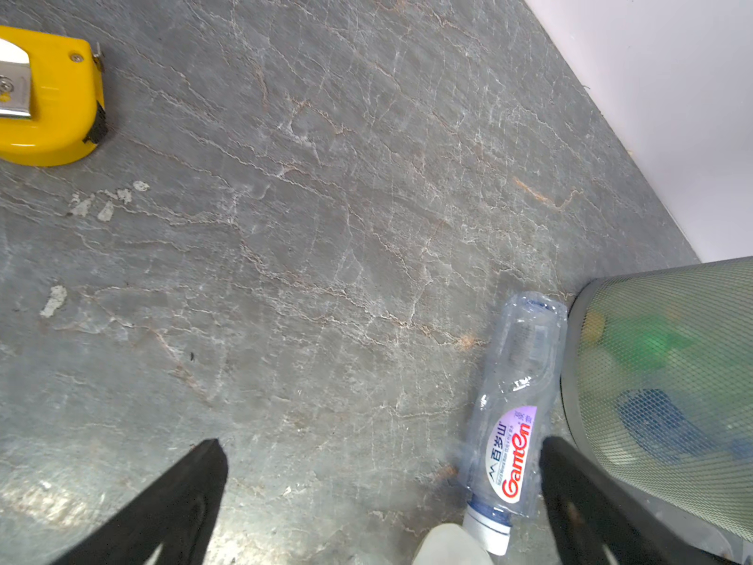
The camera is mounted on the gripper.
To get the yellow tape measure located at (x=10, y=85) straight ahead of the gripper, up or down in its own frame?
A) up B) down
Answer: A
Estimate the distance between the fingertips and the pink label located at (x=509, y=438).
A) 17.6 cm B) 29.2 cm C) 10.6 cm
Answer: A
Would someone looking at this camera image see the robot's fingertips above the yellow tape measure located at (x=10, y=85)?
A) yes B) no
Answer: B
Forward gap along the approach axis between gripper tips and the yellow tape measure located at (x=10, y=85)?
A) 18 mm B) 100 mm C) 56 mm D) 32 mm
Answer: B
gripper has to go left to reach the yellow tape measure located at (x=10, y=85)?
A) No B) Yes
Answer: B
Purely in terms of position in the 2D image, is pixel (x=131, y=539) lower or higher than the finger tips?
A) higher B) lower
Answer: B
